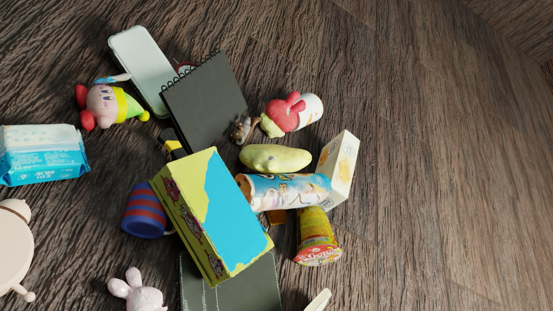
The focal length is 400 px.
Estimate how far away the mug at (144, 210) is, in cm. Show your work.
Edge pixels: (138, 183), (168, 235)
Actual size ≈ 10.9 cm
Size in pixels = sqrt((168 - 138)^2 + (235 - 183)^2) = 60 px
Depth = focal length * actual size / size in pixels = 400 * 10.9 / 60 = 72.7 cm
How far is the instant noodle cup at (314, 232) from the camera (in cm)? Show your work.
Edge pixels: (316, 205), (316, 265)
Actual size ≈ 13.5 cm
Size in pixels = 265 - 205 = 60 px
Depth = focal length * actual size / size in pixels = 400 * 13.5 / 60 = 90.0 cm
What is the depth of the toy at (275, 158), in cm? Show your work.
Edge pixels: (239, 158), (312, 158)
Actual size ≈ 16.5 cm
Size in pixels = 312 - 239 = 73 px
Depth = focal length * actual size / size in pixels = 400 * 16.5 / 73 = 90.4 cm
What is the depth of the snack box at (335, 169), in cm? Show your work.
Edge pixels: (345, 129), (326, 211)
Actual size ≈ 21.5 cm
Size in pixels = sqrt((345 - 326)^2 + (211 - 129)^2) = 84 px
Depth = focal length * actual size / size in pixels = 400 * 21.5 / 84 = 102.4 cm
